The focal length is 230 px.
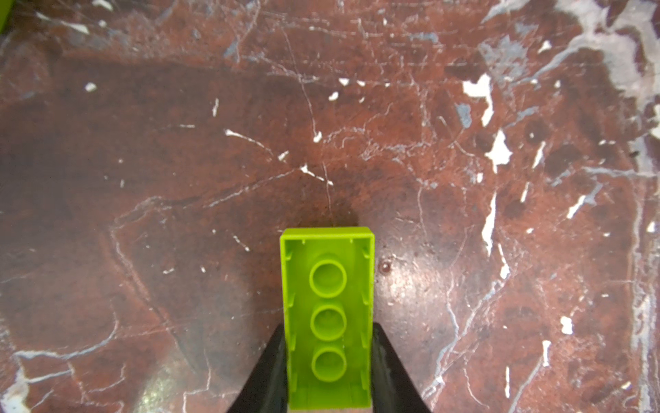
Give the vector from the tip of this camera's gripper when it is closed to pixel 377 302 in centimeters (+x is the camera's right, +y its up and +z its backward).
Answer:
(2.1, 1.3, -0.3)

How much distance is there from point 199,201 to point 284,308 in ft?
0.16

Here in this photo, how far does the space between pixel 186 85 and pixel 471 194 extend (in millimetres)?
114

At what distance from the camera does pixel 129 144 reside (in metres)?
0.08

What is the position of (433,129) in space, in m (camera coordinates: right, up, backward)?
(0.040, 0.027, -0.088)

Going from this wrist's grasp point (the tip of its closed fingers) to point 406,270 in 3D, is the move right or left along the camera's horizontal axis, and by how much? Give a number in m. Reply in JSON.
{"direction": "right", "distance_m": 0.033}

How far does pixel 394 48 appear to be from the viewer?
0.273ft

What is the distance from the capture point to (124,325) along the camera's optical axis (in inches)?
3.71

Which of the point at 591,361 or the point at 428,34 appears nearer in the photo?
the point at 428,34

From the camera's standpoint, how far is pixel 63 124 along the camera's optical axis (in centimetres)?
8.2

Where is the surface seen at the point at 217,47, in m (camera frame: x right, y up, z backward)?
(-0.039, 0.051, -0.081)

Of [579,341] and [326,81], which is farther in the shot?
[579,341]

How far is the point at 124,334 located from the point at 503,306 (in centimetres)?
16.0

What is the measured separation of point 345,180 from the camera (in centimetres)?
9.0

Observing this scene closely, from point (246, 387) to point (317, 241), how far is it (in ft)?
0.14

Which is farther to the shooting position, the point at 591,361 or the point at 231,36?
the point at 591,361

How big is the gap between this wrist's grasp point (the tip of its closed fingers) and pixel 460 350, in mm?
61

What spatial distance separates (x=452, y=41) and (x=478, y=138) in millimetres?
34

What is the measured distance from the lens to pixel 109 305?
0.304 feet

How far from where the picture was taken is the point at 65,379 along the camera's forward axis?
0.10 meters

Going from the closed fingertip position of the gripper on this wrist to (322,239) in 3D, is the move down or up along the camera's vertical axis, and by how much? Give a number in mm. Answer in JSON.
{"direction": "up", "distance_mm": 40}

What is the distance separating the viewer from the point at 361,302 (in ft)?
0.28

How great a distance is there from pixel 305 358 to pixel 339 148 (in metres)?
0.07

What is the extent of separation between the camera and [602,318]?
104 millimetres

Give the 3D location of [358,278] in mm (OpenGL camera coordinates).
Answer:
(11, -24, -83)
